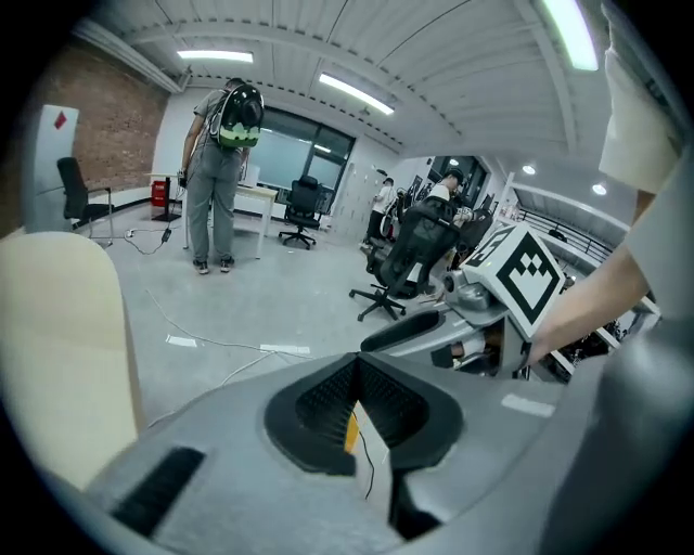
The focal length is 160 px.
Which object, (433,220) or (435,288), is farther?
(435,288)

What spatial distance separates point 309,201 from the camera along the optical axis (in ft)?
8.890

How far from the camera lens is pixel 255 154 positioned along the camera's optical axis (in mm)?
3028

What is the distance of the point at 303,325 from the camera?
3.828 feet

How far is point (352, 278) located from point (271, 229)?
2.037 m

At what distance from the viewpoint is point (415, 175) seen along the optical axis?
13.990 feet

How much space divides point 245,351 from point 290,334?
0.317 metres

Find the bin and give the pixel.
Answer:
(352, 426)

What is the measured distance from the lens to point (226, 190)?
41.98 inches

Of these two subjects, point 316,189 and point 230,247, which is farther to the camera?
point 316,189

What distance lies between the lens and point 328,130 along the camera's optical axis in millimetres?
3296

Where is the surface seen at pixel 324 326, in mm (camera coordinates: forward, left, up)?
(1244, 221, -416)

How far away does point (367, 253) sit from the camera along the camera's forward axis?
3.614 metres

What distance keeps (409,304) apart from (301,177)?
2.669 metres

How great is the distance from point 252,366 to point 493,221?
98.27 inches

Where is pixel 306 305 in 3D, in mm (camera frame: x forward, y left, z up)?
(1405, 412, -275)

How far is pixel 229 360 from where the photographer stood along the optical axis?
70.8 centimetres

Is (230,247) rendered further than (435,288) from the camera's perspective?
No
